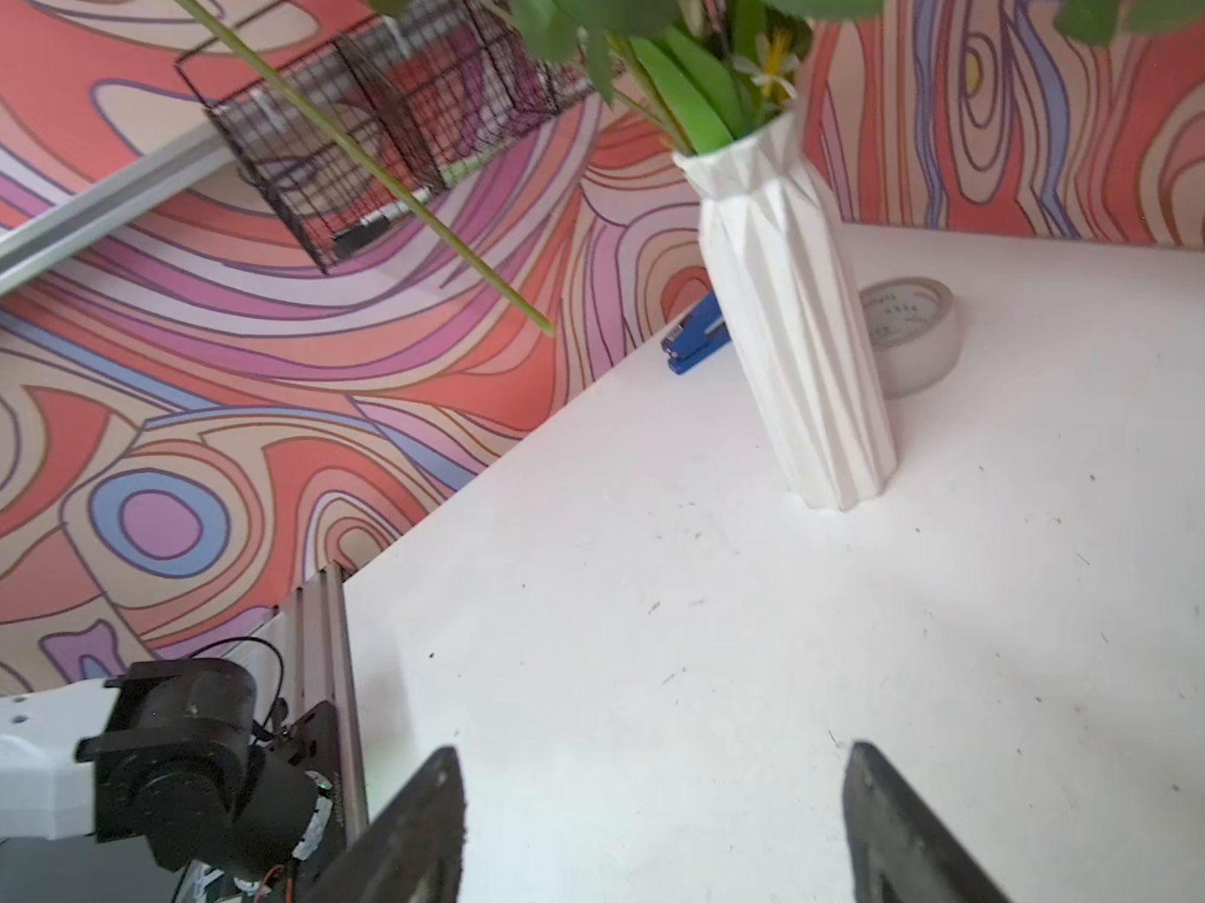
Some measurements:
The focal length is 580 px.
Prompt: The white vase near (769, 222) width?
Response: 7.9 cm

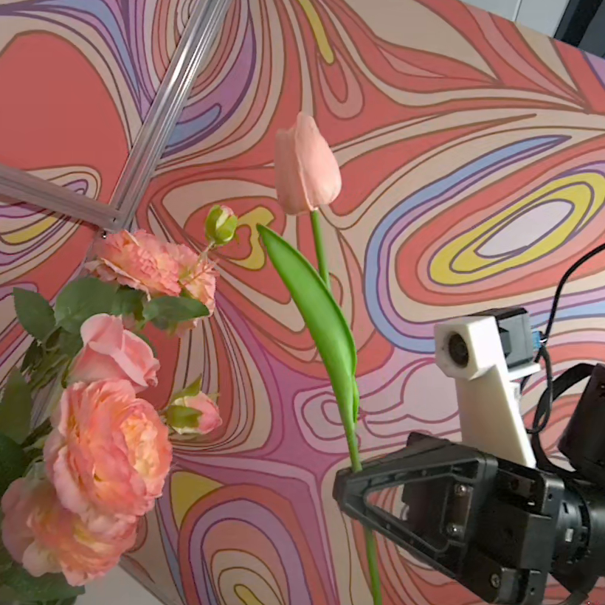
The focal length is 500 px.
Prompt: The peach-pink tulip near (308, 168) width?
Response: 3.1 cm

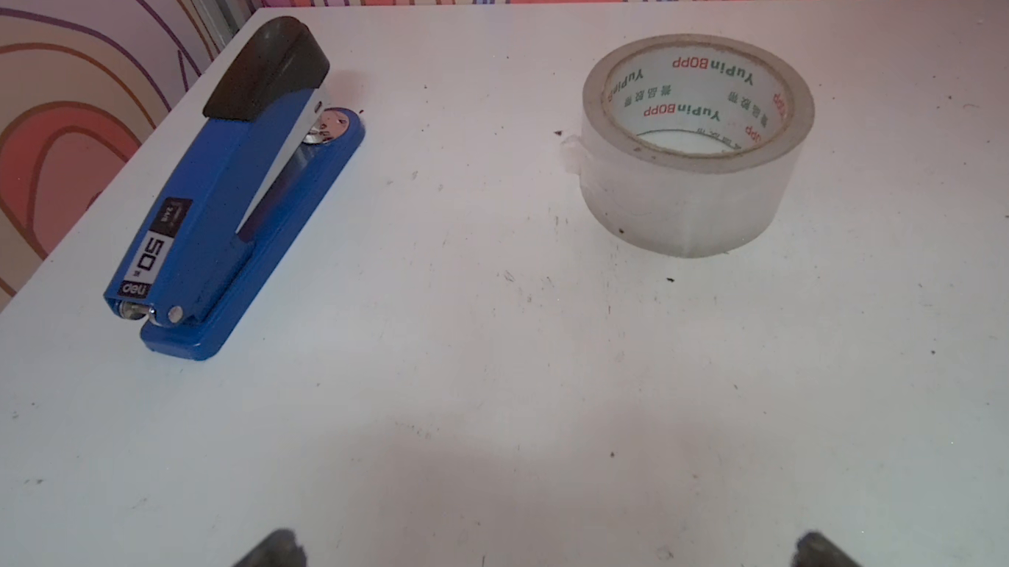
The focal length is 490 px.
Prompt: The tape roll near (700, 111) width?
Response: 8.7 cm

